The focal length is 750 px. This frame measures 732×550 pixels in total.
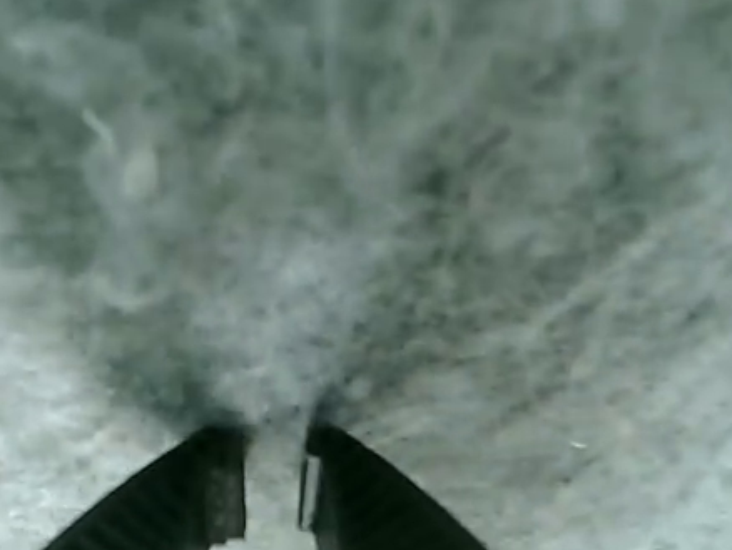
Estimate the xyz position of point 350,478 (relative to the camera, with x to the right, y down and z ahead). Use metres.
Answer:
(-0.002, 0.031, 0.112)

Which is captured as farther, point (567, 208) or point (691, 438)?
point (691, 438)

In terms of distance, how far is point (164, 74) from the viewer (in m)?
0.07

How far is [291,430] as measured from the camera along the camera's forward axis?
125mm

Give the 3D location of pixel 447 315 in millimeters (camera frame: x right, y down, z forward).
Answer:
(11, 6, 108)

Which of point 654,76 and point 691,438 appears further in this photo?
point 691,438

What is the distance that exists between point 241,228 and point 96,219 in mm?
16

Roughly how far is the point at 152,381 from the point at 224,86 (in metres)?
0.05

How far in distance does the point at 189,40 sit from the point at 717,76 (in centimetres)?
5.4

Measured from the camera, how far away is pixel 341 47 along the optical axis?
7.3 centimetres

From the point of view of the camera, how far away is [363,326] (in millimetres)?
107

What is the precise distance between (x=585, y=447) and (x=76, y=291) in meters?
0.10

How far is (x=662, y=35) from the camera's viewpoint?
0.259 feet

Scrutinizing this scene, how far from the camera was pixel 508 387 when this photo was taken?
12.6 cm

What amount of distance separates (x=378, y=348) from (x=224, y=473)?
31 millimetres

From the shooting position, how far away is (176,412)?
115 mm

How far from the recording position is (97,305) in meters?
0.09

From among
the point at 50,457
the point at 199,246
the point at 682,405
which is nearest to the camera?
the point at 199,246

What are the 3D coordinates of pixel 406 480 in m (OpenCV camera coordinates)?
(0.006, 0.030, 0.111)

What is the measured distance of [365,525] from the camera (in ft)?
0.34

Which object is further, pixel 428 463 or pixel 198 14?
pixel 428 463

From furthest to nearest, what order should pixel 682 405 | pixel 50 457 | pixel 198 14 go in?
pixel 682 405
pixel 50 457
pixel 198 14
